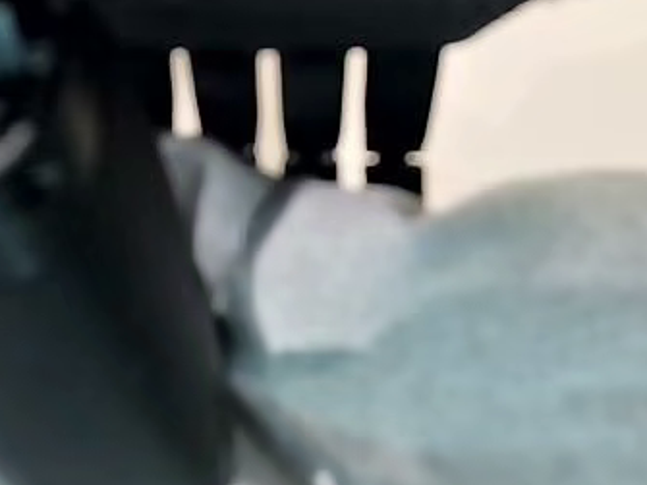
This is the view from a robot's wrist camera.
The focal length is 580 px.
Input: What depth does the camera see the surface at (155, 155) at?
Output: 75 mm.
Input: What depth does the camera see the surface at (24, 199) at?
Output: 58 mm.
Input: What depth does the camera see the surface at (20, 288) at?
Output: 64 mm.
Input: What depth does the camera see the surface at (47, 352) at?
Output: 74 mm.
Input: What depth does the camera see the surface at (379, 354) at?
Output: 125 mm.
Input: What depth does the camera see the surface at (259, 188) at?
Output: 123 mm.
